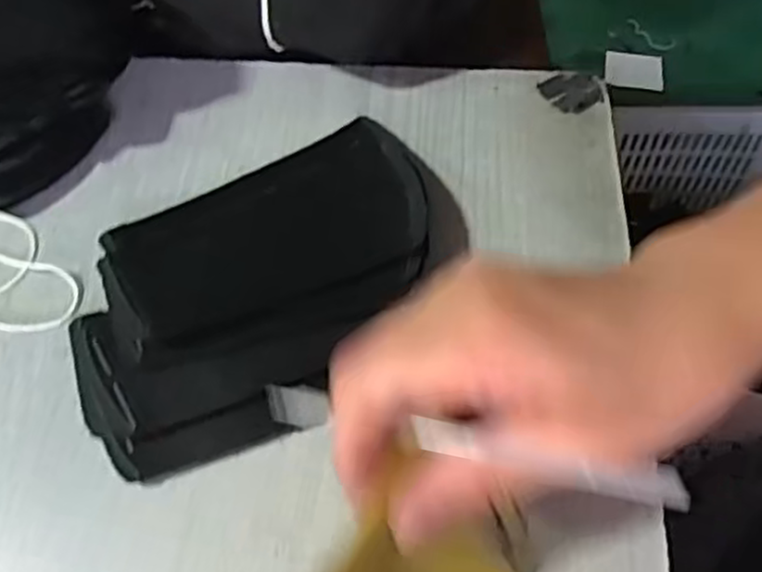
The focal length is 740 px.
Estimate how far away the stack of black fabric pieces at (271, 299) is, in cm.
32.4
